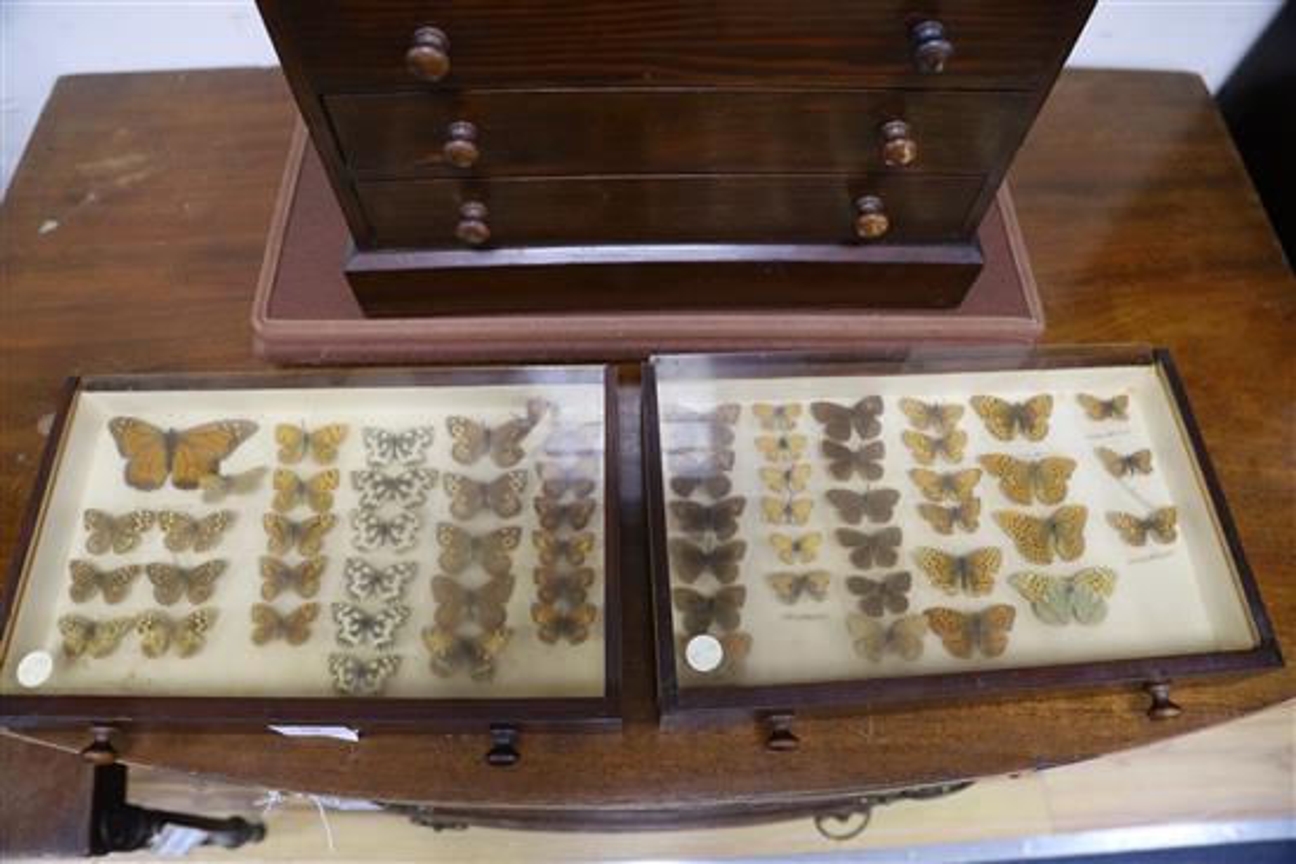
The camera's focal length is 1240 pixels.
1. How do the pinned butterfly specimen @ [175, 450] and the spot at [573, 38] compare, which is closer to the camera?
spot at [573, 38]
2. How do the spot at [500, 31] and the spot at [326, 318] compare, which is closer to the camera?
spot at [500, 31]
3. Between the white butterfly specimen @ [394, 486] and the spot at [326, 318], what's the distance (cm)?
12.1
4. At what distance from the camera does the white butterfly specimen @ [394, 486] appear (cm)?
78.2
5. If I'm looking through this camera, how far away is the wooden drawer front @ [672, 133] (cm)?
69.2
